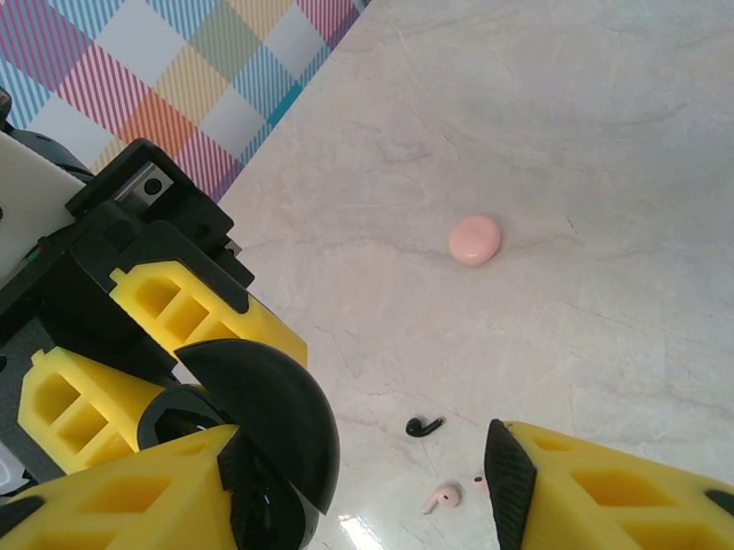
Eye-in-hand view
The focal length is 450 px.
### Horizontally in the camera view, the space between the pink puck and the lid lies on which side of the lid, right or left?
Right

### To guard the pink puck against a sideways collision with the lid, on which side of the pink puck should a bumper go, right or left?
Left

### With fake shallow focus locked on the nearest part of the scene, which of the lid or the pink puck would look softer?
The pink puck

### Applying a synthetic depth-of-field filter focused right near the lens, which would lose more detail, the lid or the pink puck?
The pink puck

